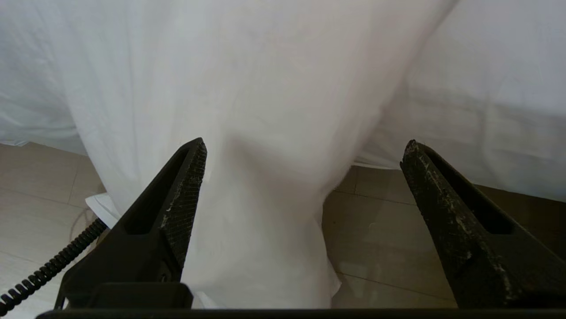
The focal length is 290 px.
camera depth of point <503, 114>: 206 mm
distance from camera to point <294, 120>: 154 mm
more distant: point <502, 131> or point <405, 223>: point <405, 223>
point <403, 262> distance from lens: 737 mm
